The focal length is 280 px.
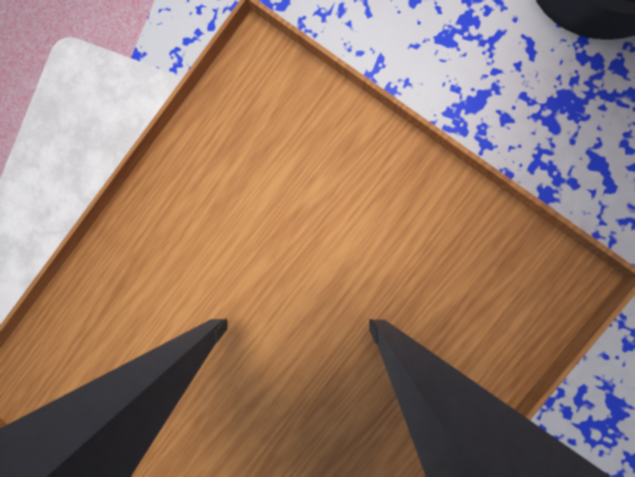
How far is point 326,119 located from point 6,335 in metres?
0.248

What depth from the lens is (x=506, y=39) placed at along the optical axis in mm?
162

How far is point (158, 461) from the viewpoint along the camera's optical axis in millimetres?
171

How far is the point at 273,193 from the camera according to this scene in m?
0.169

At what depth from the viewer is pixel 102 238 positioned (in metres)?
0.178

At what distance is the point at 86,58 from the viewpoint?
186 millimetres

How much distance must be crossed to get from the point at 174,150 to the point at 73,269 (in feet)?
0.333

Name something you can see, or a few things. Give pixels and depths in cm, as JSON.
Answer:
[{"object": "tray", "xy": [302, 266], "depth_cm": 16.6}]

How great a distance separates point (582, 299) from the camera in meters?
0.151

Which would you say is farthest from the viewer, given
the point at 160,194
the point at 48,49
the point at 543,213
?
the point at 48,49

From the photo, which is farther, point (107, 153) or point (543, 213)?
point (107, 153)

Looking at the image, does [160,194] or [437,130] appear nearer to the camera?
[437,130]

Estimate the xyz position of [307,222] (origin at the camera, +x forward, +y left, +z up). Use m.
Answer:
(0.166, 0.006, 0.010)

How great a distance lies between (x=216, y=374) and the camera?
0.554 ft

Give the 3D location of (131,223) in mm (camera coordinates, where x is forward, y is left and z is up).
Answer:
(177, 119, 10)

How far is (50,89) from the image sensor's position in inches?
7.40

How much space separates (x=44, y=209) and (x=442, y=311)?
26.4cm

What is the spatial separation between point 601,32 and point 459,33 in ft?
0.242
